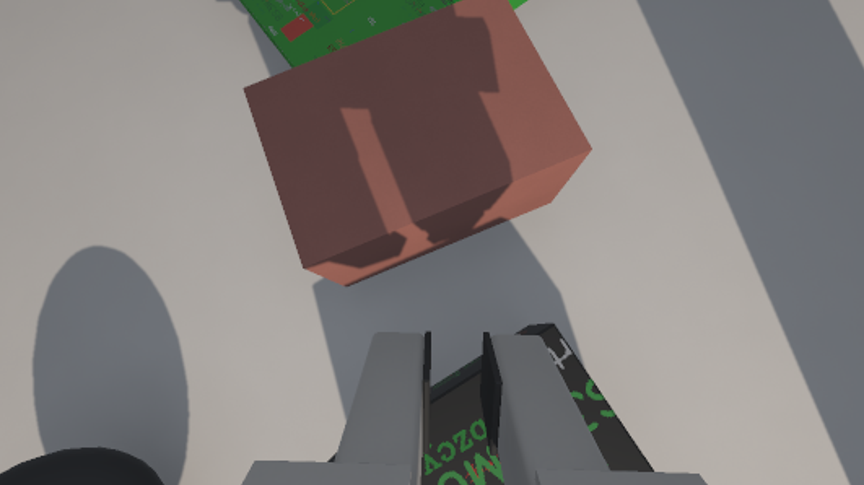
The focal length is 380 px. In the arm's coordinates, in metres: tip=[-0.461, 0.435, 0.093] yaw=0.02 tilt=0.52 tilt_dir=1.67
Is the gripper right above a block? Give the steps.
Block: pixel (415, 139)
Spot straight below the gripper: (454, 353)
Error right in the image ≈ -0.013 m
Error up in the image ≈ 0.065 m
Image right, in the arm's axes = (cos(yaw), sin(yaw)) = (cos(0.02), sin(0.02)) = (1.000, 0.020)
Image up, in the arm's axes = (-sin(yaw), cos(yaw)) = (-0.020, 1.000)
Move = error right * image right + error up * image up = -0.013 * (1.000, 0.020) + 0.065 * (-0.020, 1.000) = (-0.014, 0.065) m
Goal = tip + move = (-0.461, 0.435) + (-0.014, 0.065) = (-0.475, 0.500) m
Length of the move = sqrt((-0.014)^2 + 0.065^2) = 0.066 m
Lined up (within 0.02 m)? 0.066 >= 0.02, so no
